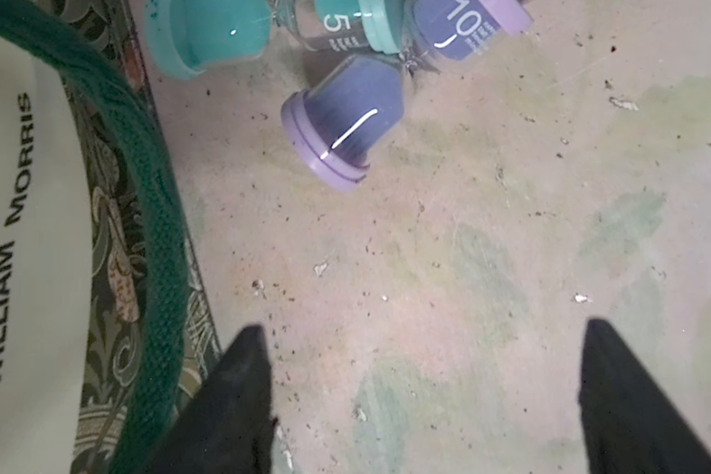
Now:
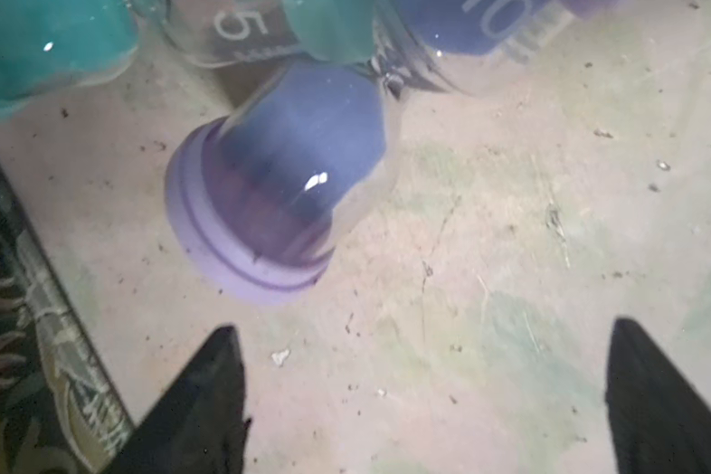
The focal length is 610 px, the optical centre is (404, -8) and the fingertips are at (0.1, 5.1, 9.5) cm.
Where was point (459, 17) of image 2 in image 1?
[448, 28]
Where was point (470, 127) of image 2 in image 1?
[452, 112]
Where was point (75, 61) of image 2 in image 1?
[240, 45]
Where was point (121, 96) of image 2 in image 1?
[246, 83]
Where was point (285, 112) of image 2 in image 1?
[350, 81]
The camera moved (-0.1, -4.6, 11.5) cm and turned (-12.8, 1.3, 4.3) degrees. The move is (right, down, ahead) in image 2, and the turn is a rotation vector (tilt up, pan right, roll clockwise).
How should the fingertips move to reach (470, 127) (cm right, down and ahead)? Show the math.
Same point in image 1: (452, 112)
Lens distortion: small
With the camera's turn undone = (452, 112) rotated by (12.8, -1.3, -4.3) degrees = (441, -29)
Disparity in y = -29 − 127 = -156 px
Pixels from centre = -29 − (-8) = -21 px
Depth = (focal length × move down − pixels from centre × move ahead) / disparity = (610 × (-4.6) − (-21) × 11.5) / (-156) = (-2806 − (-241.5)) / (-156) = -2564.5 / (-156) = 16.4 cm
Right of the camera ≈ 1.8 cm
Down from the camera ≈ 3.4 cm
From the fingertips = (right, down, depth) − fingertips = (1.8, 3.4, 16.4) − (0.1, 5.1, 9.5) = (1.7, -1.7, 6.9) cm
Would closing now pinch that exact spot? no
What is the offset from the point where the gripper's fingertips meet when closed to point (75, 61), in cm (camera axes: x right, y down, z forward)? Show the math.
Same point in image 1: (240, 45)
Lens distortion: small
With the camera's turn undone = (240, 45) rotated by (12.8, -1.3, -4.3) degrees = (224, -79)
Disparity in x = 224 − 75 = 149 px
Pixels from centre = 224 − 404 = -180 px
Depth = (focal length × move right − pixels from centre × move ahead) / disparity = (610 × (-0.1) − (-180) × 11.5) / 149 = (-61 − (-2070)) / 149 = 2009 / 149 = 13.5 cm
Right of the camera = (x − centre x) × depth / focal length = (75 − 404) × 13.5 / 610 = -7.3 cm
Down from the camera = (y − centre y) × depth / focal length = (61 − (-8)) × 13.5 / 610 = 1.5 cm
From the fingertips = (right, down, depth) − fingertips = (-7.3, 1.5, 13.5) − (0.1, 5.1, 9.5) = (-7.4, -3.6, 4.0) cm
Would closing now pinch that exact spot? no
